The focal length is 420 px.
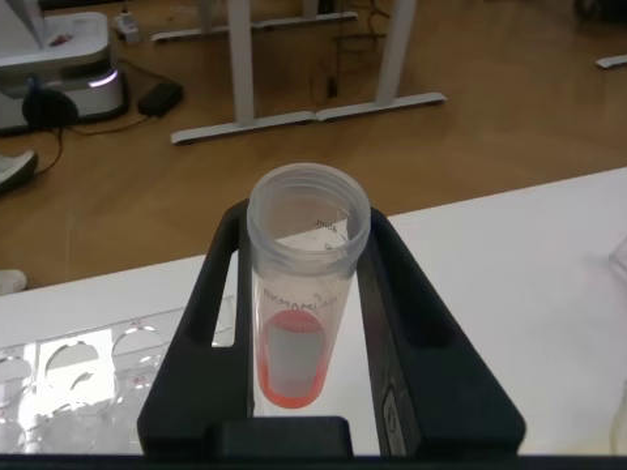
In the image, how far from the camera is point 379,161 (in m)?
1.604

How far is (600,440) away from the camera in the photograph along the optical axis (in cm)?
28.9

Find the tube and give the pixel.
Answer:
(301, 327)

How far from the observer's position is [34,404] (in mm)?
217

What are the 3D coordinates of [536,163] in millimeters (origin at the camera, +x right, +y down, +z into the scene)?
(814, -263, 1646)

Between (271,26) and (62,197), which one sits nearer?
(62,197)

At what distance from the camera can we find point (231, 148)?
5.237 ft

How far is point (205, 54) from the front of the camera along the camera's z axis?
2102 mm

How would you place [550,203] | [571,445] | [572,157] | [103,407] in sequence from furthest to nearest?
[572,157], [550,203], [571,445], [103,407]

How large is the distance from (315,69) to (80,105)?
3.554ft

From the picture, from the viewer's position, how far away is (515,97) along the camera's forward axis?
6.434 ft

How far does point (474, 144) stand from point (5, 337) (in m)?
1.704

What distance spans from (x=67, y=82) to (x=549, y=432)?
5.948 feet

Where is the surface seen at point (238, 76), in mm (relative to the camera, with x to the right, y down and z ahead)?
(-270, -567, 1485)

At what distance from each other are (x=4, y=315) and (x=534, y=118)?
6.611ft

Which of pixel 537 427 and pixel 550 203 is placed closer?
pixel 537 427

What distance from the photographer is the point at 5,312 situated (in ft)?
1.024

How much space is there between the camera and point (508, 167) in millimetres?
1625
